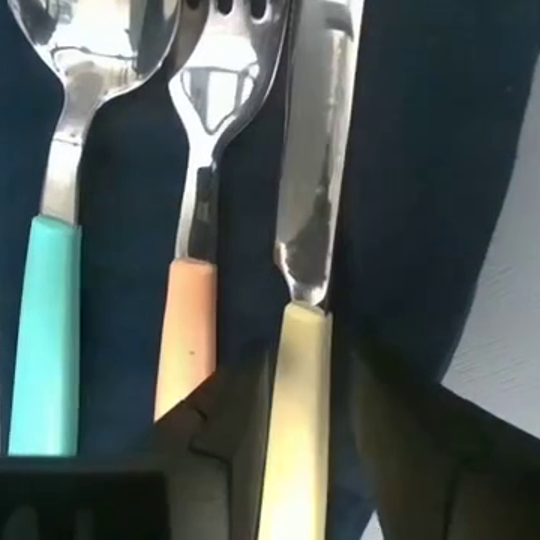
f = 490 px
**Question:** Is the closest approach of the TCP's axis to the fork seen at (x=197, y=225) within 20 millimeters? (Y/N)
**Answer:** N

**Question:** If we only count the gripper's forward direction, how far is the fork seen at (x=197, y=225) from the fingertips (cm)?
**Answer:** 0.6

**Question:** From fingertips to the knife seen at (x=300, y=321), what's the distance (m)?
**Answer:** 0.012

